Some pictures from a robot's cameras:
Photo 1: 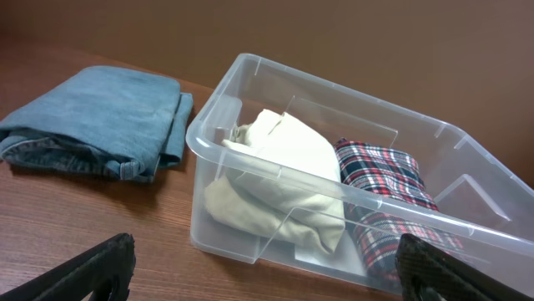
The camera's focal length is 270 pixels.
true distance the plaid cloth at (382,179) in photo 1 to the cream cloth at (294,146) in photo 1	0.124 m
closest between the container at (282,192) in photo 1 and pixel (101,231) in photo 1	The container at (282,192) in photo 1
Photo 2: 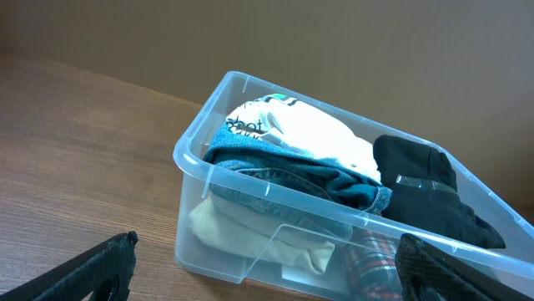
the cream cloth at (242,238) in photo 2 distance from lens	0.236 m
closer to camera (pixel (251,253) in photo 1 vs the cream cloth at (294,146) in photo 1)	Pixel (251,253) in photo 1
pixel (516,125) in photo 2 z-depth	0.648 m
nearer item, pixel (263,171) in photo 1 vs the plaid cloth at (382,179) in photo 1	Pixel (263,171) in photo 1
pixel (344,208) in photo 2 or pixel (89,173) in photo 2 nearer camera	Pixel (344,208) in photo 2
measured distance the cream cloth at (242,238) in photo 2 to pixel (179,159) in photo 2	0.092 m
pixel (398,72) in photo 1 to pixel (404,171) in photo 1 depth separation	0.172 m
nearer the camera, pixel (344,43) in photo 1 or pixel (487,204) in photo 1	Pixel (487,204) in photo 1
